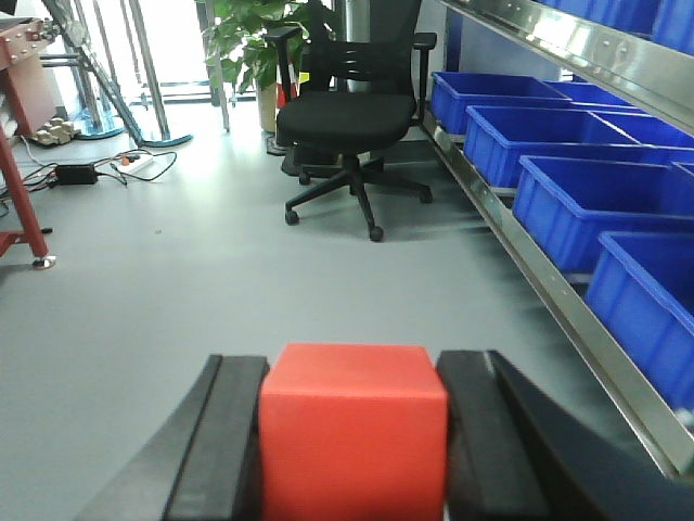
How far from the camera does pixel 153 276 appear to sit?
192.2 cm

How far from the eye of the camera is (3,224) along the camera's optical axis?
2.291 meters

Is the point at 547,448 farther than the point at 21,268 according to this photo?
No

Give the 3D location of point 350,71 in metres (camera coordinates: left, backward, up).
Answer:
(-0.016, -2.251, 0.710)

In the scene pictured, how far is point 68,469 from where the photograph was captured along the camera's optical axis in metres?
1.261

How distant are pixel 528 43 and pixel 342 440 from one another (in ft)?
4.559

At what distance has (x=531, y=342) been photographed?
1.582 metres

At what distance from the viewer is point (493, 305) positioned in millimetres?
1728

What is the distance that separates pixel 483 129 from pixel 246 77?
5.094 feet

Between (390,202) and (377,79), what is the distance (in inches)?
20.50

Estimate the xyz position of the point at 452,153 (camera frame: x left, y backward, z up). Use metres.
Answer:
(-0.384, -1.947, 0.316)

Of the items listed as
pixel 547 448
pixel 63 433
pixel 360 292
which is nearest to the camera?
pixel 547 448

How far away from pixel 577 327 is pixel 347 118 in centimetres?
113.3

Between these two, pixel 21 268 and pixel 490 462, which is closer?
pixel 490 462

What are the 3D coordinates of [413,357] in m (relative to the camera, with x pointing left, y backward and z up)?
(-0.013, -0.106, -0.023)

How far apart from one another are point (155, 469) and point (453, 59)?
2.496 meters

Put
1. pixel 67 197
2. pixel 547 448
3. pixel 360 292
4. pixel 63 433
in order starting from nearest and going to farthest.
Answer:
pixel 547 448, pixel 63 433, pixel 360 292, pixel 67 197

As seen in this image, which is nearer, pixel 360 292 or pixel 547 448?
pixel 547 448

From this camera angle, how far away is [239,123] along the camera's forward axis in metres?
3.297

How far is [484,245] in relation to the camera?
2.035 m

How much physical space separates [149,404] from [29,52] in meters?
1.382

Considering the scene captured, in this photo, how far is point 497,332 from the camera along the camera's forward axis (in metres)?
1.618

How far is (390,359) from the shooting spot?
103mm
